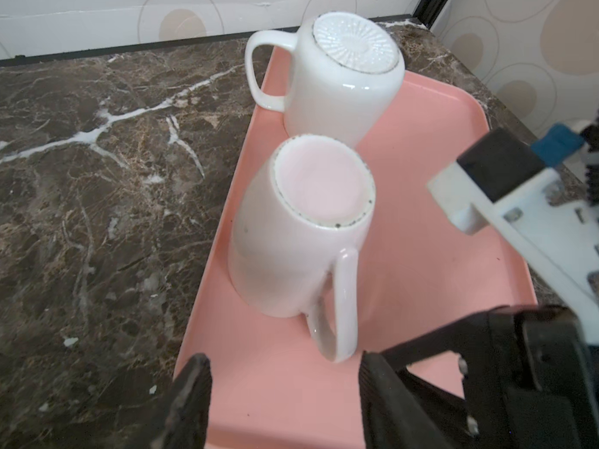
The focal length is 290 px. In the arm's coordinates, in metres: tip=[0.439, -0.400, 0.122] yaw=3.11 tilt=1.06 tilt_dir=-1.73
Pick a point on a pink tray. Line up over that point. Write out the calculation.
Pink tray: pixel (284, 415)
Spot straight below the gripper: (246, 390)
Offset right in the image ~ 0.023 m
Offset up in the image ~ -0.011 m
Image right, in the arm's axes = (cos(yaw), sin(yaw)) = (cos(3.11), sin(3.11)) = (-1.000, 0.032)
Image up, in the arm's axes = (-sin(yaw), cos(yaw)) = (-0.032, -1.000)
Move = offset right * image right + offset up * image up = 0.023 * (-1.000, 0.032) + (-0.011) * (-0.032, -1.000) = (-0.023, 0.012) m
Goal = tip + move = (0.439, -0.400) + (-0.023, 0.012) = (0.416, -0.388) m
Length of the move = sqrt((-0.023)**2 + 0.012**2) = 0.026 m
Lined up to begin with (within 0.02 m)? 0.026 >= 0.02, so no
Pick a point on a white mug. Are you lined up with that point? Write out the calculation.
White mug: pixel (307, 206)
Spot straight below the gripper: (246, 390)
Offset right in the image ~ 0.012 m
Offset up in the image ~ 0.064 m
Image right, in the arm's axes = (cos(yaw), sin(yaw)) = (cos(3.11), sin(3.11)) = (-1.000, 0.032)
Image up, in the arm's axes = (-sin(yaw), cos(yaw)) = (-0.032, -1.000)
Move = offset right * image right + offset up * image up = 0.012 * (-1.000, 0.032) + 0.064 * (-0.032, -1.000) = (-0.014, -0.064) m
Goal = tip + move = (0.439, -0.400) + (-0.014, -0.064) = (0.425, -0.464) m
Length of the move = sqrt((-0.014)**2 + (-0.064)**2) = 0.066 m
Lined up (within 0.02 m)? 0.066 >= 0.02, so no
